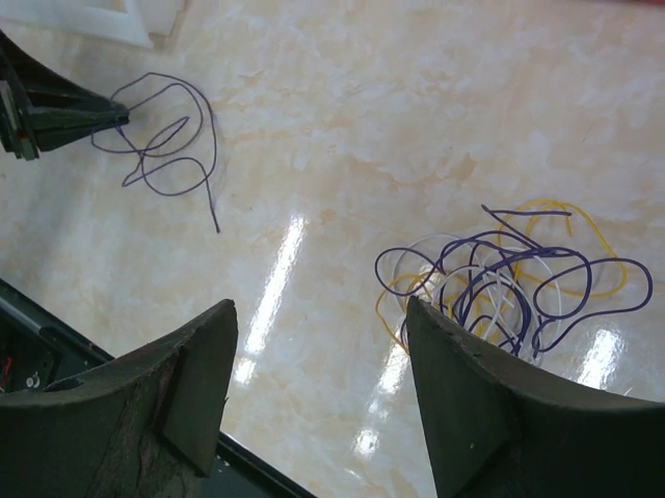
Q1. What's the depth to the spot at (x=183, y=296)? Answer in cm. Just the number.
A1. 38.4

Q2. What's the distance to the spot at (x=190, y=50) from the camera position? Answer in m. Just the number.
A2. 0.411

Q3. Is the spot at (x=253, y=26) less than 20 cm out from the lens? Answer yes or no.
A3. No.

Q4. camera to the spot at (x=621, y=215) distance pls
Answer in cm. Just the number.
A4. 25.9

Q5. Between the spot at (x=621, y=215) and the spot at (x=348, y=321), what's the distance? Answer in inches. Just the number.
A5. 7.9

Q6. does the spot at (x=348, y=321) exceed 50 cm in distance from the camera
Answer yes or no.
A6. No.

